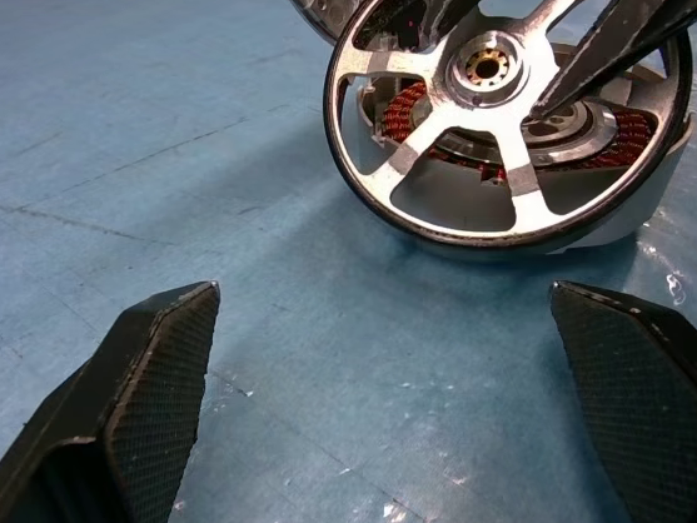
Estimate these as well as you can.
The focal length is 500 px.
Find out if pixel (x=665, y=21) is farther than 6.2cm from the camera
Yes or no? yes
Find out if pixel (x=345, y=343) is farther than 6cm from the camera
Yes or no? yes
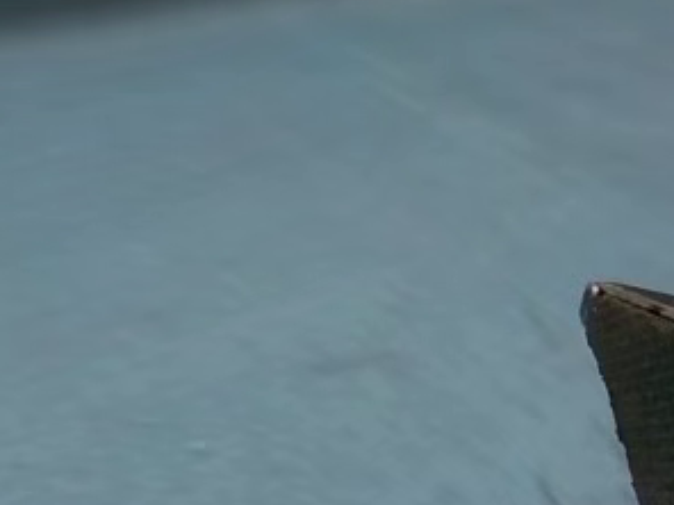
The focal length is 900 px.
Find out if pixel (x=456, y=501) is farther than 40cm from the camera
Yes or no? no
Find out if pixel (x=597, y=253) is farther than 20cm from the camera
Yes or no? yes
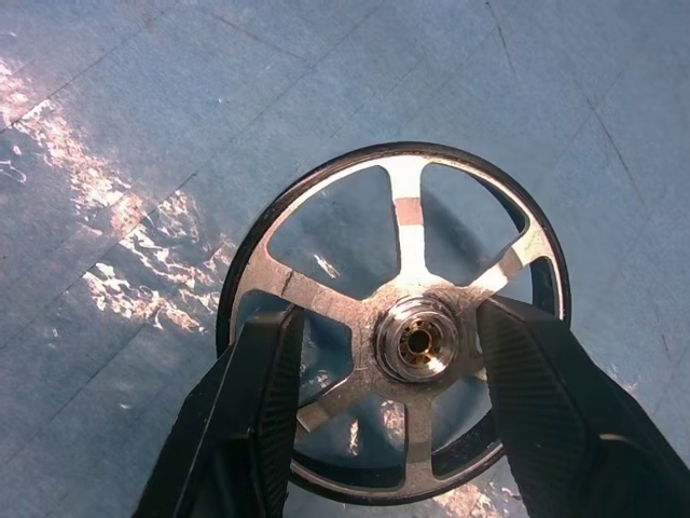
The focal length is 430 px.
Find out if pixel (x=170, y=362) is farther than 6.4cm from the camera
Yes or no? yes
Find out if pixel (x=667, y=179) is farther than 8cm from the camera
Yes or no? yes
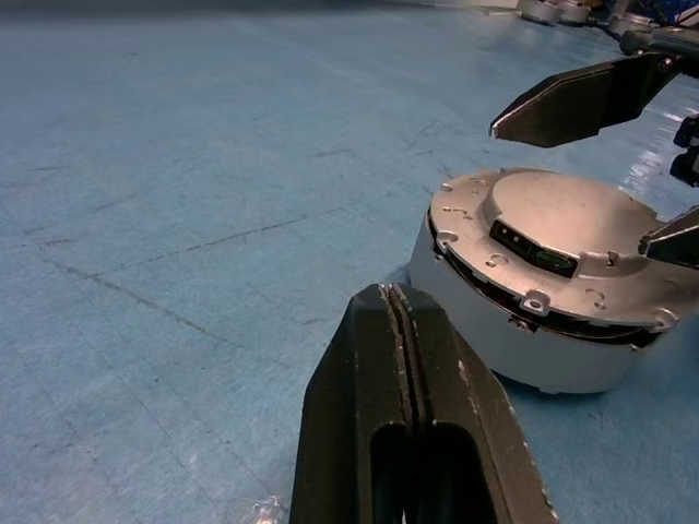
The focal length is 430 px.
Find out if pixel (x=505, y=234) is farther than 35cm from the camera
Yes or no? no
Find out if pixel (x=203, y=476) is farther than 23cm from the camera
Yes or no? no
